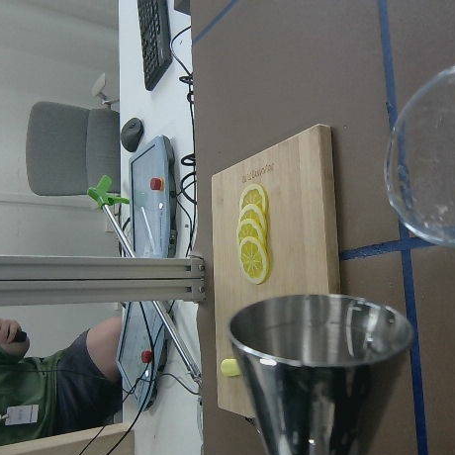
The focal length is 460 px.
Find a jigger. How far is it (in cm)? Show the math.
Location: (313, 391)
Endpoints: (246, 384), (393, 384)
Size in pixels = 393 - 246 = 147 px
True size ≈ 5.6 cm
Distance = focal length · true size / size in pixels = 460 · 5.6 / 147 = 17.5 cm
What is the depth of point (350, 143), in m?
0.47
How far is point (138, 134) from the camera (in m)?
1.26
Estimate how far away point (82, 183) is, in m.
2.18
